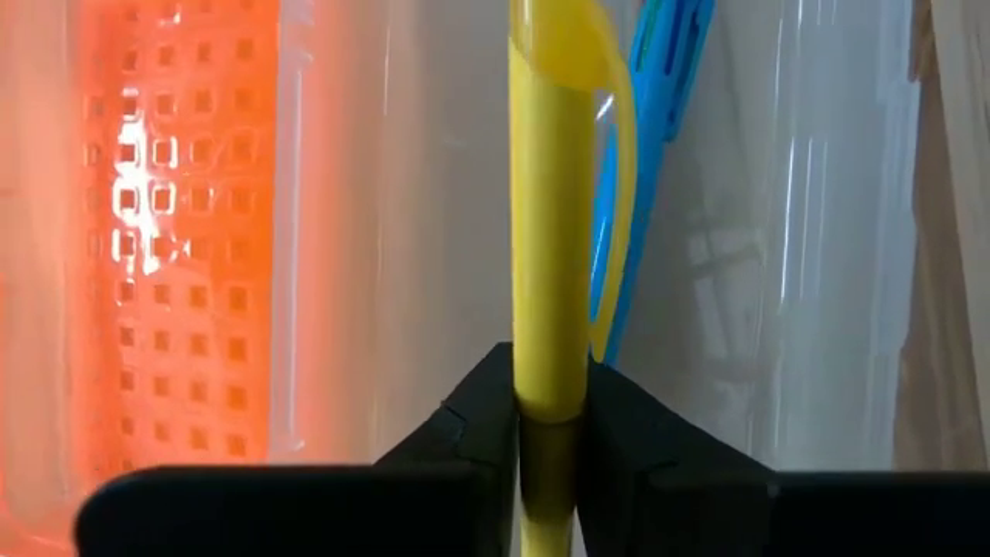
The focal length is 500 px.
Prompt: If the gripper is at the image centre, which way, left or right, must it move in the image to reach the blue pen at column 672, row 30? Format: JSON
Response: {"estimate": "right"}

Prompt: To find the blue pen at column 672, row 30 in a copy of this photo rotated 180 degrees, should you look on the left or right? Format: JSON
Response: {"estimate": "left"}

